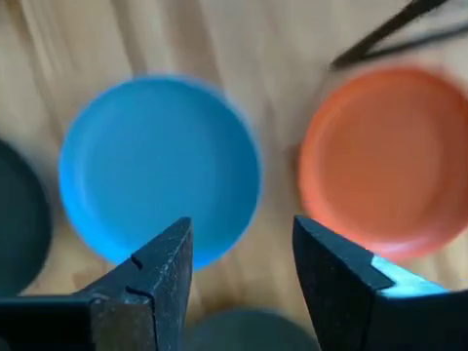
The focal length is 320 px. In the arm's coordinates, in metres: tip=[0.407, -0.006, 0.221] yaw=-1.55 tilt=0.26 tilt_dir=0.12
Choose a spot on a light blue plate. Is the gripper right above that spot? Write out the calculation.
Light blue plate: at (161, 165)
Going straight down, the gripper lands at: (231, 171)
Offset right in the picture ≈ -0.074 m
Offset up in the picture ≈ 0.006 m
Picture right, in the arm's axes = (cos(yaw), sin(yaw)) = (cos(-1.55), sin(-1.55)) = (0.021, -1.000)
Picture up, in the arm's axes = (-sin(yaw), cos(yaw)) = (1.000, 0.021)
Move = offset right × picture right + offset up × picture up = -0.074 × (0.021, -1.000) + 0.006 × (1.000, 0.021) = (0.004, 0.074) m
Goal = tip + move = (0.407, -0.006) + (0.004, 0.074) = (0.411, 0.068) m
Length of the move = √(0.004² + 0.074²) = 0.074 m
Lined up (within 0.02 m)? 0.074 ≥ 0.02, so no
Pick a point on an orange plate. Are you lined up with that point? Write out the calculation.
Orange plate: at (395, 162)
Going straight down, the gripper lands at: (231, 171)
Offset right in the picture ≈ 0.176 m
Offset up in the picture ≈ 0.010 m
Picture right, in the arm's axes = (cos(yaw), sin(yaw)) = (cos(-1.55), sin(-1.55)) = (0.021, -1.000)
Picture up, in the arm's axes = (-sin(yaw), cos(yaw)) = (1.000, 0.021)
Move = offset right × picture right + offset up × picture up = 0.176 × (0.021, -1.000) + 0.010 × (1.000, 0.021) = (0.014, -0.176) m
Goal = tip + move = (0.407, -0.006) + (0.014, -0.176) = (0.421, -0.182) m
Length of the move = √(0.014² + (-0.176)²) = 0.177 m
Lined up (within 0.02 m)? 0.177 ≥ 0.02, so no
